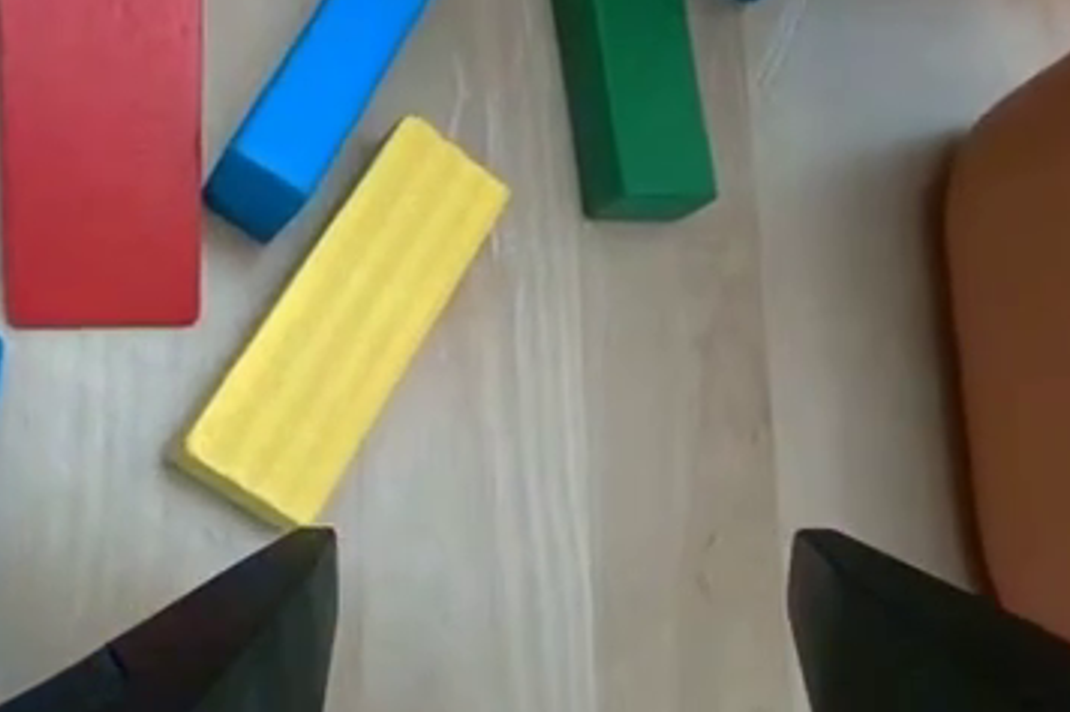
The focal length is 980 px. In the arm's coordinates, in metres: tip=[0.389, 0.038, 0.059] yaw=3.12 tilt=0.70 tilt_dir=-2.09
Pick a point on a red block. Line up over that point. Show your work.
Red block: pixel (94, 94)
Spot straight below the gripper: (390, 583)
Error right in the image ≈ -0.055 m
Error up in the image ≈ 0.070 m
Image right, in the arm's axes = (cos(yaw), sin(yaw)) = (cos(3.12), sin(3.12)) = (-1.000, 0.022)
Image up, in the arm's axes = (-sin(yaw), cos(yaw)) = (-0.022, -1.000)
Move = error right × image right + error up × image up = -0.055 × (-1.000, 0.022) + 0.070 × (-0.022, -1.000) = (0.053, -0.071) m
Target = tip + move = (0.389, 0.038) + (0.053, -0.071) = (0.442, -0.033) m
Distance to move = √(0.053² + (-0.071)²) = 0.089 m
Lined up before moving (within 0.02 m)? 0.089 ≥ 0.02, so no
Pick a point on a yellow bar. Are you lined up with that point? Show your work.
Yellow bar: pixel (347, 316)
Spot straight below the gripper: (390, 583)
Error right in the image ≈ -0.014 m
Error up in the image ≈ 0.042 m
Image right, in the arm's axes = (cos(yaw), sin(yaw)) = (cos(3.12), sin(3.12)) = (-1.000, 0.022)
Image up, in the arm's axes = (-sin(yaw), cos(yaw)) = (-0.022, -1.000)
Move = error right × image right + error up × image up = -0.014 × (-1.000, 0.022) + 0.042 × (-0.022, -1.000) = (0.013, -0.042) m
Target = tip + move = (0.389, 0.038) + (0.013, -0.042) = (0.402, -0.004) m
Distance to move = √(0.013² + (-0.042)²) = 0.044 m
Lined up (within 0.02 m)? 0.044 ≥ 0.02, so no
